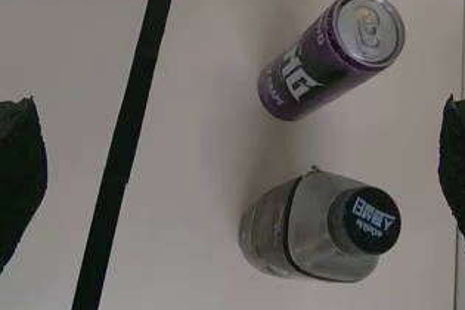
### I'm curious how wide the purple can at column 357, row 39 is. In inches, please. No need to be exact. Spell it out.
two inches

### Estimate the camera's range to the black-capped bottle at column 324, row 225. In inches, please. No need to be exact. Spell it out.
thirteen inches

